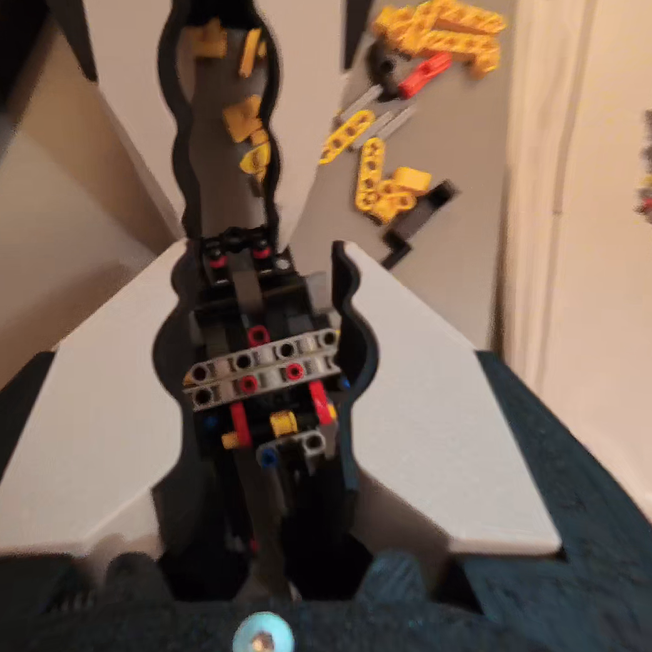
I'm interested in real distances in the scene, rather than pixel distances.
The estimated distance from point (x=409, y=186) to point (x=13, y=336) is 16.6 centimetres.
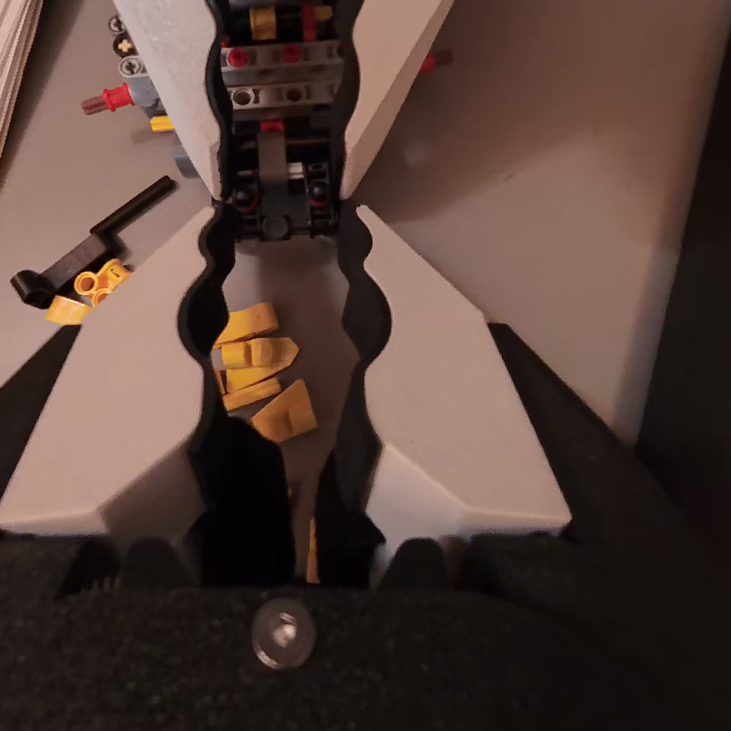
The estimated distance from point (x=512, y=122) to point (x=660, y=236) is 5.6 centimetres.
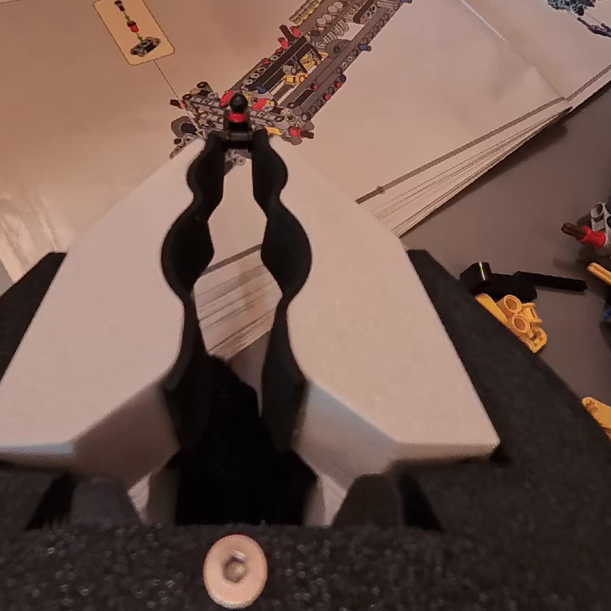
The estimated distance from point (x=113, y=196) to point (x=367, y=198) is 10.6 centimetres.
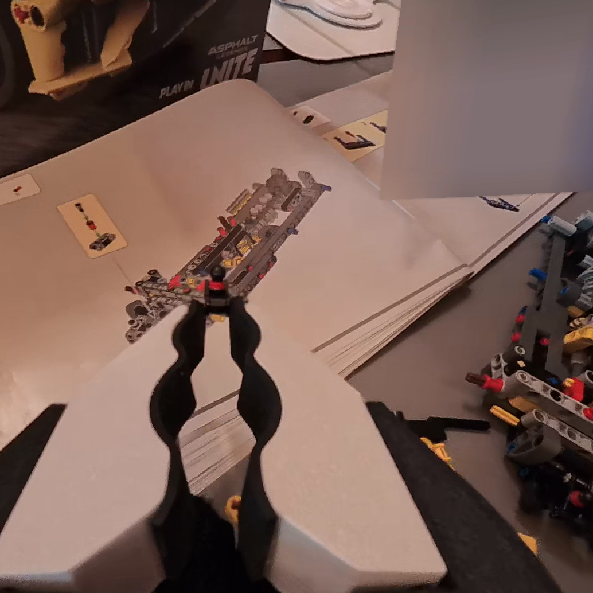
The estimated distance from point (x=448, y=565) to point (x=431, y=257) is 24.4 centimetres.
